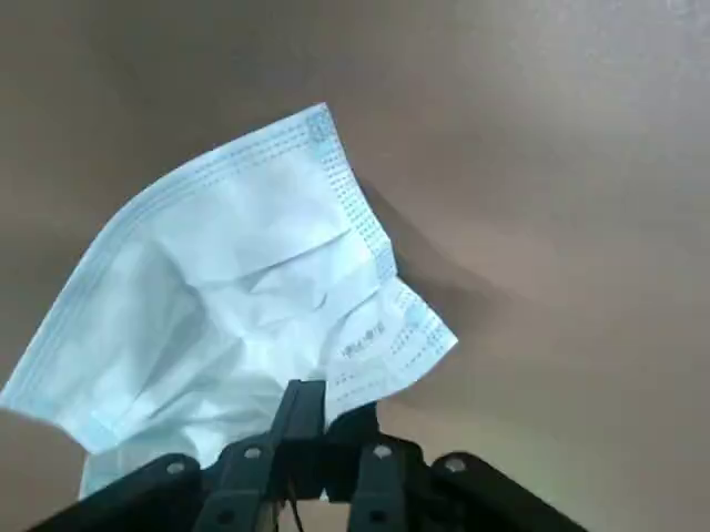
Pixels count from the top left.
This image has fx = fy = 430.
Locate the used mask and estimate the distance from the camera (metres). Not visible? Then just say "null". (239, 299), 0.162 m
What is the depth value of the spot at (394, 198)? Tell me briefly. The estimated depth of the spot at (394, 198) from the camera is 0.148 m.
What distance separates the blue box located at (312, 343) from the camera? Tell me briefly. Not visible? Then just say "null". null
